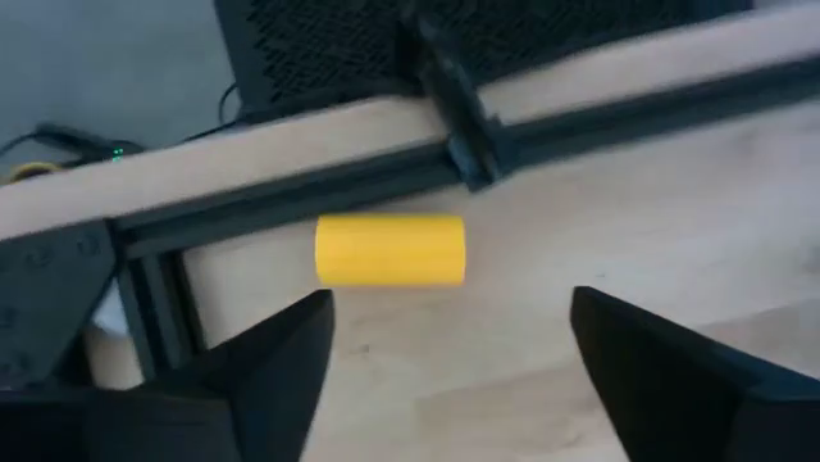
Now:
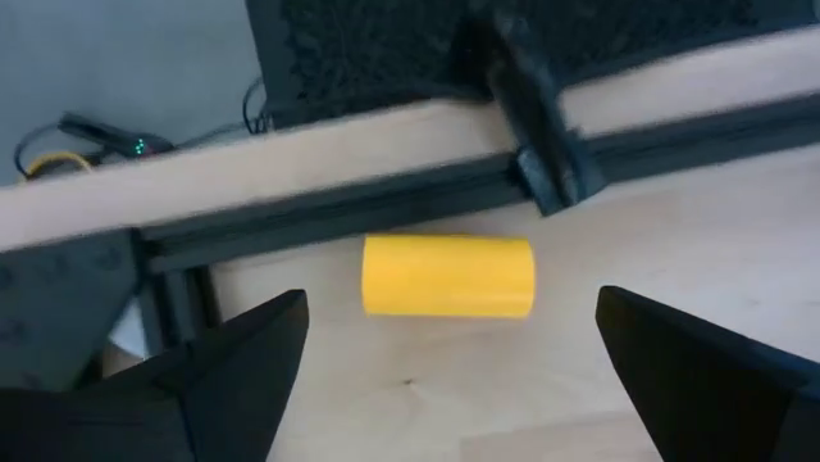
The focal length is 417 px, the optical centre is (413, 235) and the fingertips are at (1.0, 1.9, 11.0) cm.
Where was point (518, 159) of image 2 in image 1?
[448, 145]
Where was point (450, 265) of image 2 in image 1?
[390, 239]
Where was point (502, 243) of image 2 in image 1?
[438, 220]
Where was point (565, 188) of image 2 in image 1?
[488, 169]
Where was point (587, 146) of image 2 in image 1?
[507, 132]
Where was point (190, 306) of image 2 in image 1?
[165, 286]
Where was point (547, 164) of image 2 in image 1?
[472, 149]
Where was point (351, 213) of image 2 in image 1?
[306, 198]
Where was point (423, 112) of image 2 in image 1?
[370, 107]
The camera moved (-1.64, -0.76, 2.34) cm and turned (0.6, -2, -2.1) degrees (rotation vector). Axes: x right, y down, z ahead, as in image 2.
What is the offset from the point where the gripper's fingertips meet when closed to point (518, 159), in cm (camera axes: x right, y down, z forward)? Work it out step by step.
Match in image 1: (448, 145)
Lens distortion: small
With the camera's turn undone = (448, 145) rotated by (-0.6, 2, 2.1) degrees = (466, 151)
Shift in x = 466 - 518 = -52 px
Pixels from centre = 466 - 413 = 53 px
Depth = (focal length · move right - pixels from centre · move ahead) / shift = (417 · (-1.64) - 53 · 2.34) / (-52) = (-683.88 - 124.02) / (-52) = -807.9 / (-52) = 15.5 cm
Right of the camera = (x - centre x) · depth / focal length = (518 - 413) · 15.5 / 417 = 3.9 cm
Down from the camera = (y - centre y) · depth / focal length = (159 - 235) · 15.5 / 417 = -2.8 cm
From the fingertips = (right, down, depth) - fingertips = (3.9, -2.8, 15.5) - (1.0, 1.9, 11.0) = (2.9, -4.7, 4.5) cm
Between the fingers? no
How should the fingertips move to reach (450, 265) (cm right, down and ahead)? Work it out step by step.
Match in image 1: (390, 239)
Lens distortion: small
With the camera's turn undone = (390, 239) rotated by (-0.6, 2, 2.1) degrees = (404, 243)
Shift in x = 404 - 450 = -46 px
Pixels from centre = 404 - 413 = -9 px
Depth = (focal length · move right - pixels from centre · move ahead) / shift = (417 · (-1.64) - (-9) · 2.34) / (-46) = (-683.88 - (-21.06)) / (-46) = -662.82 / (-46) = 14.4 cm
Right of the camera = (x - centre x) · depth / focal length = (450 - 413) · 14.4 / 417 = 1.3 cm
Down from the camera = (y - centre y) · depth / focal length = (265 - 235) · 14.4 / 417 = 1.0 cm
From the fingertips = (right, down, depth) - fingertips = (1.3, 1.0, 14.4) - (1.0, 1.9, 11.0) = (0.3, -0.9, 3.4) cm
Between the fingers? no
